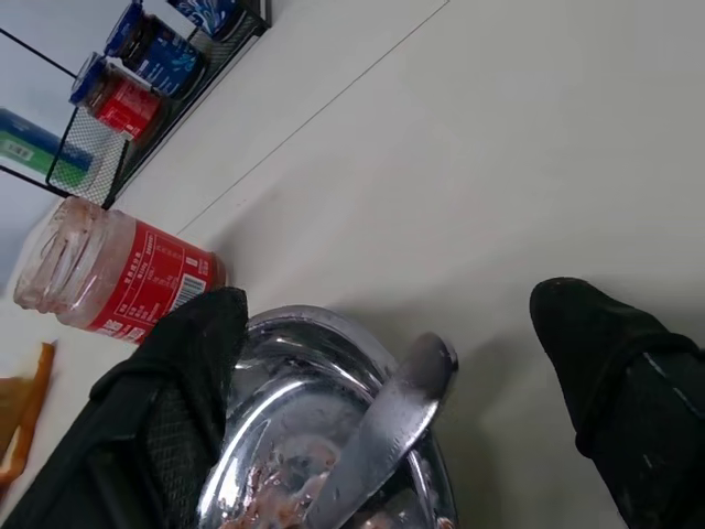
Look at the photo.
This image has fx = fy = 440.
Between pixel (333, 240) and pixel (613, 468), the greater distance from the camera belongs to pixel (333, 240).
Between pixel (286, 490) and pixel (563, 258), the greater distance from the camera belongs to pixel (286, 490).
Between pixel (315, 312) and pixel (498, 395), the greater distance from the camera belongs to pixel (315, 312).
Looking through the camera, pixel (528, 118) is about 14.7 cm away.
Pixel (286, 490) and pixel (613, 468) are 11.0 cm apart.
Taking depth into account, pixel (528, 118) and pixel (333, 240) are 9.0 cm apart.
